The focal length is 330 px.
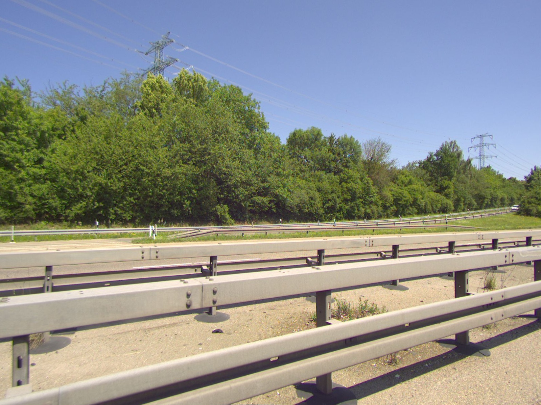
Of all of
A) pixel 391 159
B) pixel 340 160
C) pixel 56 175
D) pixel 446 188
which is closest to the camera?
pixel 56 175

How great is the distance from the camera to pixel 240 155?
39736mm

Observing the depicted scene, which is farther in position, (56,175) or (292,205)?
(292,205)

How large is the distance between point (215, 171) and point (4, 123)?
18.5 metres

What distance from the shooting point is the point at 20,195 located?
2534 cm

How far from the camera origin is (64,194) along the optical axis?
27.6 meters

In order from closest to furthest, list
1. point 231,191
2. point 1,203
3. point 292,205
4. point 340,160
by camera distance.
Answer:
point 1,203 < point 231,191 < point 292,205 < point 340,160

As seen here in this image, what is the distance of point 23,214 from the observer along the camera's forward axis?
25907 millimetres

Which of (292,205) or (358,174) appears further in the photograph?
(358,174)

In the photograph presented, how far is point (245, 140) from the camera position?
4400 cm

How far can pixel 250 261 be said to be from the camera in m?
10.1

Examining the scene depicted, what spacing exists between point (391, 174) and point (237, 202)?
40.5 metres

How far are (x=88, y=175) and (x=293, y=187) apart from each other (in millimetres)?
26331

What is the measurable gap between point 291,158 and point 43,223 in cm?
3593

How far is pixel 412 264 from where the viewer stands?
9609mm

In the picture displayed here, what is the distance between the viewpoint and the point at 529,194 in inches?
2795

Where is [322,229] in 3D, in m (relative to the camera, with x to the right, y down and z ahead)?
(4.39, 2.23, 28.71)

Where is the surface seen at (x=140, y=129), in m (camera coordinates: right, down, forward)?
(-12.57, -6.82, 31.61)

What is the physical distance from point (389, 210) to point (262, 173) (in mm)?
32362

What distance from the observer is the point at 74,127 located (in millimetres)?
27479

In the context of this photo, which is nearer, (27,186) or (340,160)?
(27,186)

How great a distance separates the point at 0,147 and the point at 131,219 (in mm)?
11696

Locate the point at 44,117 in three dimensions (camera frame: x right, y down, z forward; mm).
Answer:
(-20123, -7280, 28553)
